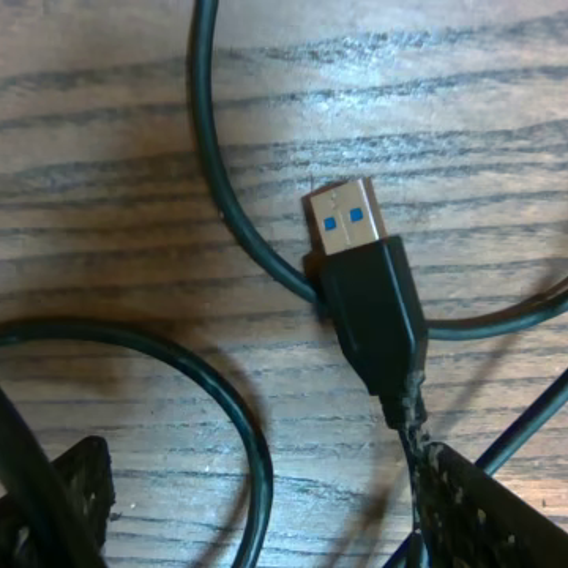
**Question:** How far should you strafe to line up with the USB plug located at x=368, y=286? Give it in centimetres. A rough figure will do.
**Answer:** 2cm to the right

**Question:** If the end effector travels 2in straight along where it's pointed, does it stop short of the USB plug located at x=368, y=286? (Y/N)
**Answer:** N

